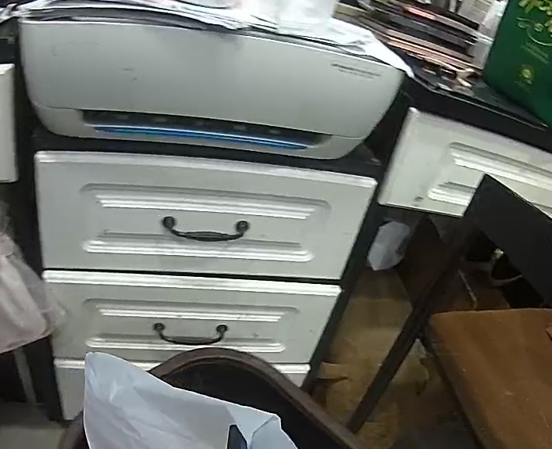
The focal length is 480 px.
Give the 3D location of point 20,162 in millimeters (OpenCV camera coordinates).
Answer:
(-300, -85, 512)

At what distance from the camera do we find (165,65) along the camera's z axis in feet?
1.464

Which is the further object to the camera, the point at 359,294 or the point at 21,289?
the point at 359,294

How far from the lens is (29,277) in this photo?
1.880 ft

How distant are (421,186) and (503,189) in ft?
0.524

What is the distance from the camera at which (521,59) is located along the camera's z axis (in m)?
0.624

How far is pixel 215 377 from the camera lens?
0.395 m

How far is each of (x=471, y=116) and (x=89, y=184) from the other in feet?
1.616

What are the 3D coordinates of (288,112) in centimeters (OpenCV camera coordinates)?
(1.4, -12.1, 50.7)

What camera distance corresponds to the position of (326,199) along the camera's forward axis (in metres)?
0.621

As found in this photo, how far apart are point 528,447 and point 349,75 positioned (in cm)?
48.5

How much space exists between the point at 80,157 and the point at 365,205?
365 millimetres

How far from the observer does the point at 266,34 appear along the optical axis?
452 millimetres

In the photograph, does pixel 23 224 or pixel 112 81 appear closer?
pixel 112 81

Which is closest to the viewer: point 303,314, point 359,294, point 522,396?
point 522,396

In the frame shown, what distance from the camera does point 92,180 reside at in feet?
1.761

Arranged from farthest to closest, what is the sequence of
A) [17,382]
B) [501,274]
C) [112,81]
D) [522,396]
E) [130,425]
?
[501,274] > [17,382] > [522,396] > [112,81] > [130,425]

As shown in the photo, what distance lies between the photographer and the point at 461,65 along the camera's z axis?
664 mm

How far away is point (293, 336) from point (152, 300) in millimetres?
234

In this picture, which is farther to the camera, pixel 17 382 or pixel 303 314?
pixel 17 382

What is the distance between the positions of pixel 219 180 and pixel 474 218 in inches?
12.19

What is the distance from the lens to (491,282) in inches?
42.13

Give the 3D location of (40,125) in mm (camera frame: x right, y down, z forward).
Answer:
(-271, -126, 507)
